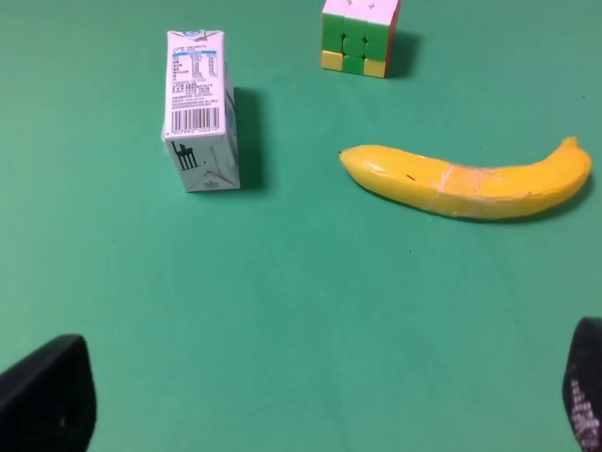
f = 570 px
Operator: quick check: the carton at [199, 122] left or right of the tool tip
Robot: left
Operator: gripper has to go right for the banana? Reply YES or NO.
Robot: YES
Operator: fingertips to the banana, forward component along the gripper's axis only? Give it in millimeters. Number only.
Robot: 271
